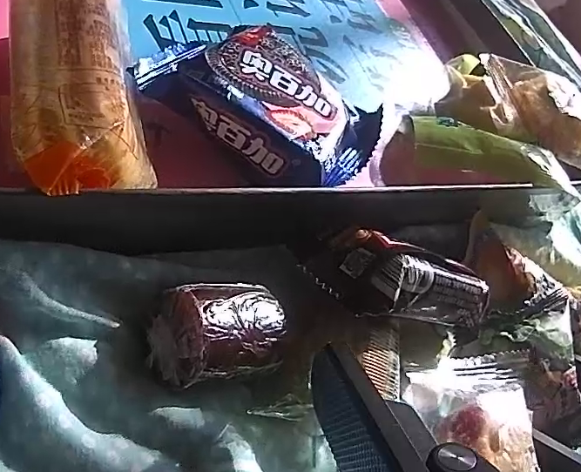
Q: The surface at 422,273 is how far from the camera? Measure in inches. Round it.
A: 6 inches
Q: quick q: the surface at 462,242 under 5 inches from the cam? Return a boolean.
A: false
Q: I need to know which of the surface at 395,405 and the surface at 173,429 is farther from the camera.
A: the surface at 173,429
